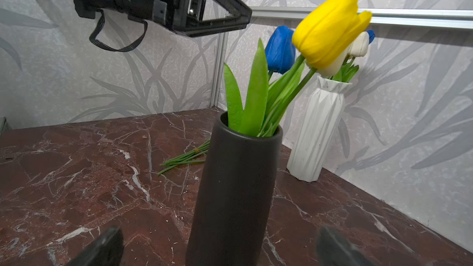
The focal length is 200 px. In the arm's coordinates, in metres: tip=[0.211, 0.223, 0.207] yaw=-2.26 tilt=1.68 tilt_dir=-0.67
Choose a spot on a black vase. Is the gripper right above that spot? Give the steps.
Black vase: at (232, 203)
Where the gripper would land: below the picture
Offset right in the picture ≈ 0.026 m
Offset up in the picture ≈ 0.086 m
Picture right, in the arm's axes = (cos(yaw), sin(yaw)) = (cos(-2.26), sin(-2.26)) = (-0.636, -0.772)
Picture up, in the arm's axes = (-sin(yaw), cos(yaw)) = (0.772, -0.636)
Move = offset right * picture right + offset up * picture up = 0.026 * (-0.636, -0.772) + 0.086 * (0.772, -0.636) = (0.050, -0.075) m
Goal = tip + move = (0.211, 0.223) + (0.050, -0.075) = (0.261, 0.148) m
Length of the move = sqrt(0.050^2 + (-0.075)^2) = 0.090 m
Lined up (within 0.02 m)? 0.090 >= 0.02, so no
